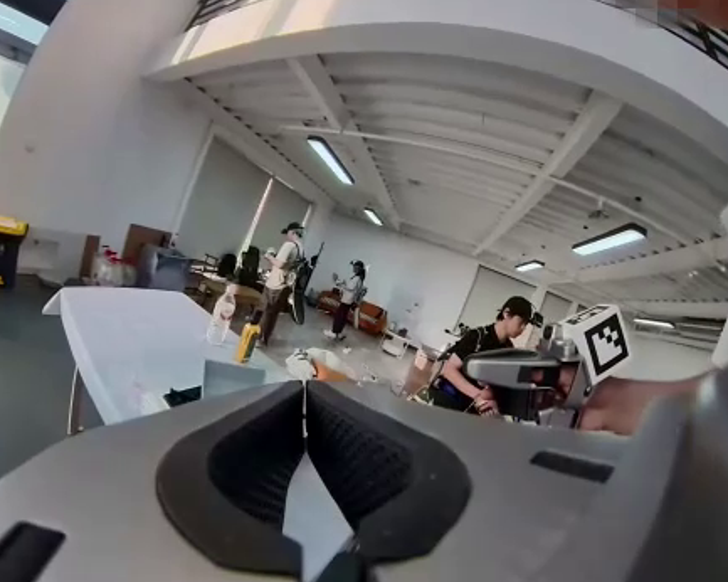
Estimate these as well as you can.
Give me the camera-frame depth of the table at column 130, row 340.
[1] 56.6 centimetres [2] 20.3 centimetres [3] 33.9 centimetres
1
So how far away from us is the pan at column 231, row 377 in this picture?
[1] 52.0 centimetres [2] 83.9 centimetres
1
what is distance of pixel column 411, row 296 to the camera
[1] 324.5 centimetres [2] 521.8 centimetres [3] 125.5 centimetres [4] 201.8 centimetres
2
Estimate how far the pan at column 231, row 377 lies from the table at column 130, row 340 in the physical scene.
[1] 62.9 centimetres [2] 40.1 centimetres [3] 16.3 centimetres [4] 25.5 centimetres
2
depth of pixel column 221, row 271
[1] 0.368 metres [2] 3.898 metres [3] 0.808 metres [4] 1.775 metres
2
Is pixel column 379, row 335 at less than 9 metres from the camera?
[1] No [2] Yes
2
